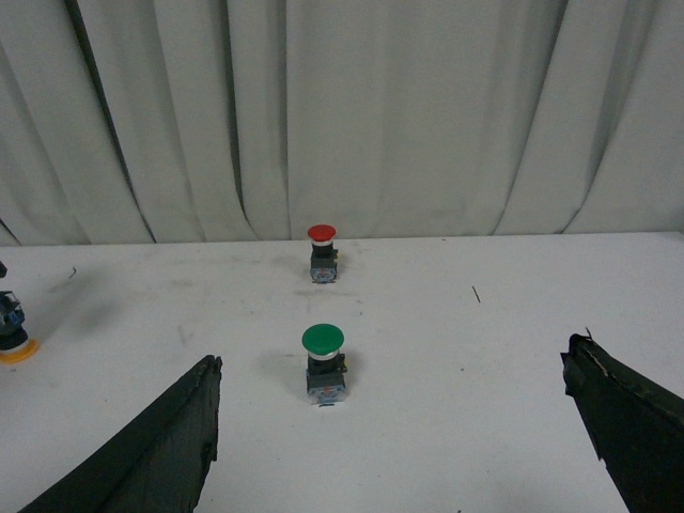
Query: How do the spot at (439, 252) and the spot at (306, 325) compare, which is closer to the camera? Tell me briefly.
Result: the spot at (306, 325)
Query: How do the spot at (500, 202) and the spot at (548, 94) compare, which is closer to the camera? Tell me briefly.
Result: the spot at (548, 94)
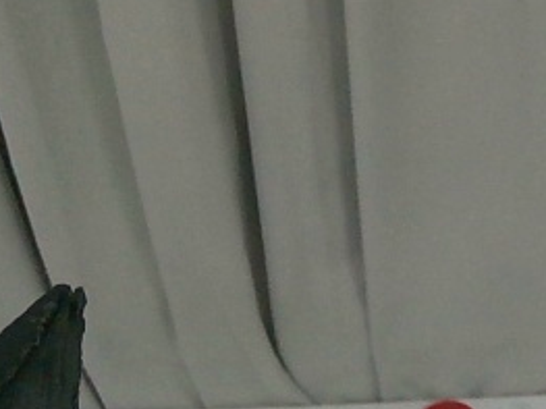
Query: How do the spot at (499, 395) and the spot at (482, 125) compare, which is closer to the camera? Tell me briefly.
Result: the spot at (482, 125)
Query: How do the spot at (418, 237) and the spot at (11, 391) compare, which is closer to the camera? Tell me briefly.
Result: the spot at (11, 391)
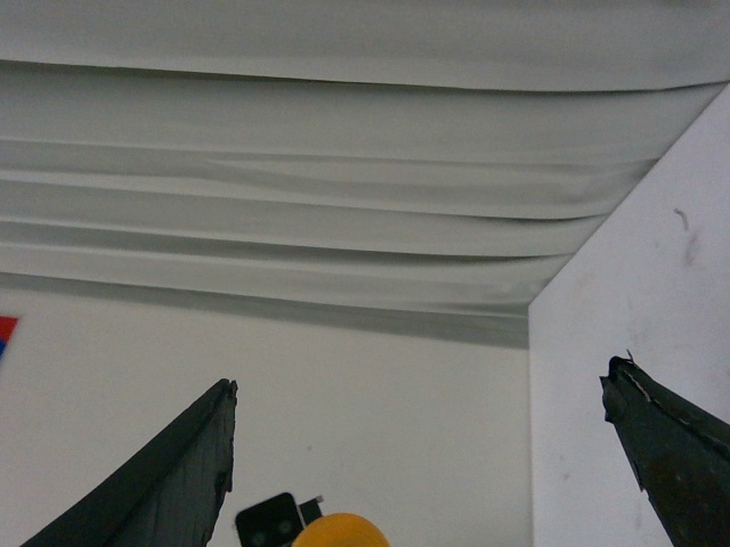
Query: How do the spot at (235, 31) and the spot at (177, 445) compare, which is closer to the camera? Tell me briefly.
Result: the spot at (177, 445)
Query: How do the spot at (314, 230) and the spot at (2, 341) compare, which is closer to the camera? Tell me briefly.
Result: the spot at (314, 230)
